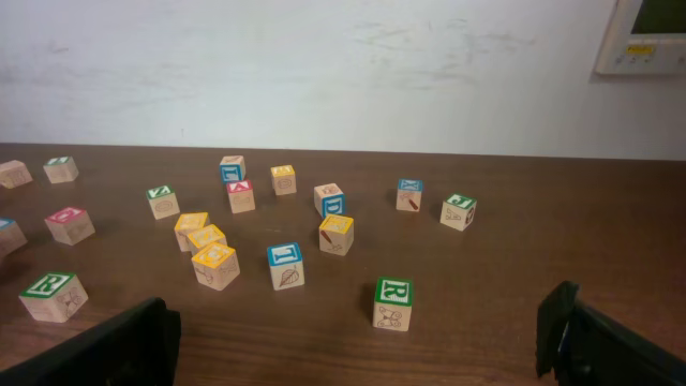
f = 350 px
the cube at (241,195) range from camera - 45.4 cm.
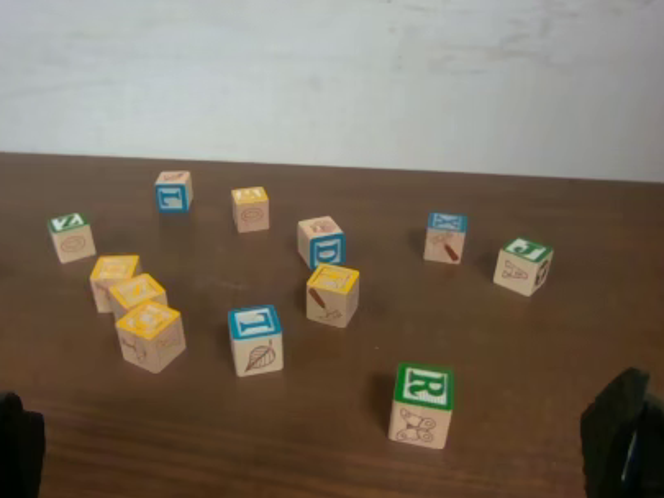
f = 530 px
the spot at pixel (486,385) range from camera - 34.5 cm.
